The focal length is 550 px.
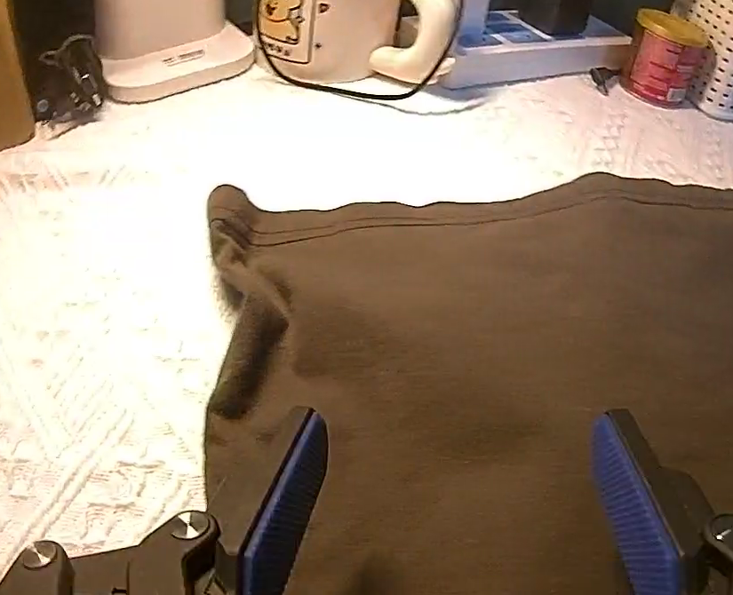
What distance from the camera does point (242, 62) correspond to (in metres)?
0.319

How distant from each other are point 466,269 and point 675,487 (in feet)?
0.404

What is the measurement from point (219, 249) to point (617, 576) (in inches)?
6.69

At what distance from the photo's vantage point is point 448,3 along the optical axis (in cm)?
27.7

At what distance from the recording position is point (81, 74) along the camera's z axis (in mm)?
277

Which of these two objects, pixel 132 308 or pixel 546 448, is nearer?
pixel 546 448

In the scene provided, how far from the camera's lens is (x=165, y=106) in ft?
0.961

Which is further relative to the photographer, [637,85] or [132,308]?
[637,85]

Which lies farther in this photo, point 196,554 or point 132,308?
point 132,308

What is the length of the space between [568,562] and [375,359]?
83 mm

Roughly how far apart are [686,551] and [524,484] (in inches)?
2.93

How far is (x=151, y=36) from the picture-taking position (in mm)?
308

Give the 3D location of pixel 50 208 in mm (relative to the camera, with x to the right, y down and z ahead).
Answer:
(-154, -40, 228)

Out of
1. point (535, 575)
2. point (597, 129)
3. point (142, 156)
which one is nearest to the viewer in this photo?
point (535, 575)

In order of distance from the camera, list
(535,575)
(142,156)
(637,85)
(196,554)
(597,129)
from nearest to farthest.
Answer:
(196,554)
(535,575)
(142,156)
(597,129)
(637,85)

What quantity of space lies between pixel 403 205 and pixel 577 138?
0.453 ft

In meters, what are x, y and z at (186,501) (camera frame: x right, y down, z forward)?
(-0.056, 0.061, 0.151)

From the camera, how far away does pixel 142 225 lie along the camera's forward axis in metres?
0.226

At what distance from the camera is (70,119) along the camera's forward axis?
0.914 ft

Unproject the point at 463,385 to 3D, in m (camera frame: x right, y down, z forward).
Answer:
(0.028, 0.026, 0.158)

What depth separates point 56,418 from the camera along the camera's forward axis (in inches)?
6.44

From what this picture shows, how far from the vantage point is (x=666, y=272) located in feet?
0.659

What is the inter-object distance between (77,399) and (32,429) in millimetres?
21
